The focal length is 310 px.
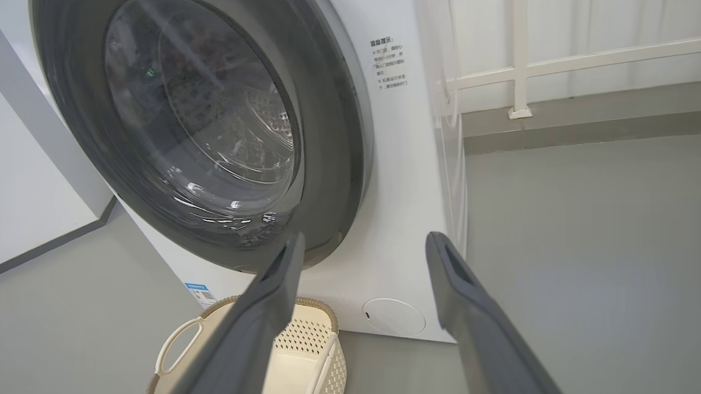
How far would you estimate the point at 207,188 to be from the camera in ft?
1.652

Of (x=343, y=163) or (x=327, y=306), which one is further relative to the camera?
(x=327, y=306)

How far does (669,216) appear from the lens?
62.6cm

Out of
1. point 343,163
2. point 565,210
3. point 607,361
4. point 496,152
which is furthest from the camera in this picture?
point 496,152

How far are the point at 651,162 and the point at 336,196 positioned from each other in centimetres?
95.2

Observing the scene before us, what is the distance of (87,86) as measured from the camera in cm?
41.0

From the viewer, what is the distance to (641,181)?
74.5 centimetres

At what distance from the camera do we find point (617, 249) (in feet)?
1.954

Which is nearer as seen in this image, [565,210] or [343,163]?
[343,163]

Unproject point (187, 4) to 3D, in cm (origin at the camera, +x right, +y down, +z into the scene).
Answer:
(-17.0, -20.2, 31.6)

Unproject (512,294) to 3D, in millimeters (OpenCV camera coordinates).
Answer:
(304, 183, 578)

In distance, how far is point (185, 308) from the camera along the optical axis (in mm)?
786

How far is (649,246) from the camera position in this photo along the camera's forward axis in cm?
57.9

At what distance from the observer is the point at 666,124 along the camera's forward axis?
86.9cm

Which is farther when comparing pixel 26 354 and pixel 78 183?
pixel 78 183

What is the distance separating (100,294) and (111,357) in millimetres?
321

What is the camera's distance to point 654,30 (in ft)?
2.774

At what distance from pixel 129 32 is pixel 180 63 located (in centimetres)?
6.4

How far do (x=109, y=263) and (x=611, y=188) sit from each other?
1591mm

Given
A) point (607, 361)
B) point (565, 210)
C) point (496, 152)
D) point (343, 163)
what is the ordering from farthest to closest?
point (496, 152)
point (565, 210)
point (607, 361)
point (343, 163)

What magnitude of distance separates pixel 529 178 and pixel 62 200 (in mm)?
1881

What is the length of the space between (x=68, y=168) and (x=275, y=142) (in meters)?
1.525

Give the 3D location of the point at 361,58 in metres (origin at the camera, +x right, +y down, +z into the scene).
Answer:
(0.011, -0.132, 0.292)
